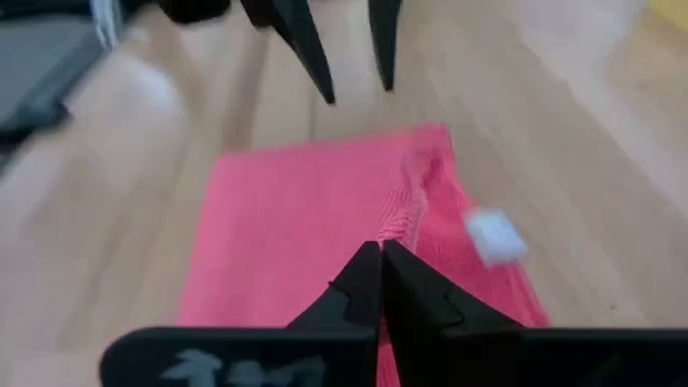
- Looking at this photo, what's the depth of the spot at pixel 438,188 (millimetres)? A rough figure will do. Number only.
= 197
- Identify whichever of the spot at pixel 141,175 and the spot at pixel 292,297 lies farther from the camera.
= spot at pixel 141,175
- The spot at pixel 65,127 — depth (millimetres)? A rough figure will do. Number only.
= 287
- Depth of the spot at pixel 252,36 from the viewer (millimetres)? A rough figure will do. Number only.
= 372
